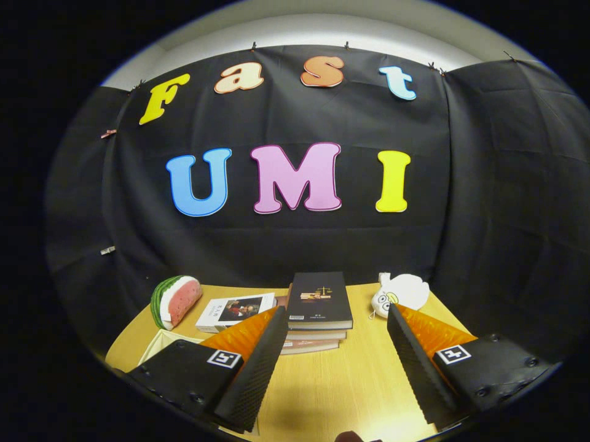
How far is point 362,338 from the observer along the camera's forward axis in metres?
0.43

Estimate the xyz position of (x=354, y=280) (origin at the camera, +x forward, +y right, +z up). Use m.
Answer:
(0.863, 0.265, -0.319)

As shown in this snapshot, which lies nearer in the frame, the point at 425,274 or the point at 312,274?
the point at 312,274

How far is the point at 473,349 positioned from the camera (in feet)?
0.14

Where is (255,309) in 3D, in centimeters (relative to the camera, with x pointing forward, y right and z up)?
(52.8, -12.7, -28.9)

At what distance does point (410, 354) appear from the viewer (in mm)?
71

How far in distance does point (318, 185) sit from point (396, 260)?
547 mm

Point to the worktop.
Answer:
[332, 387]

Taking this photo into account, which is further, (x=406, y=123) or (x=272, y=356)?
(x=406, y=123)

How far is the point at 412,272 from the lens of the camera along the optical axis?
0.87 metres

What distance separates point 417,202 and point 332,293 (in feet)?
2.07

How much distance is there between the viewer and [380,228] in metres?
0.82

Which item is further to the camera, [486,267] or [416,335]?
[486,267]

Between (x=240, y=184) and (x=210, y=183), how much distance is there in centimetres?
13.5

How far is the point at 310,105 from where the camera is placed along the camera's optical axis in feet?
2.28

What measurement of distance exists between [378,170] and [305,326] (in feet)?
2.34

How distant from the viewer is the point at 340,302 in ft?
1.54

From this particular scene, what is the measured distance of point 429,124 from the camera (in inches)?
27.89
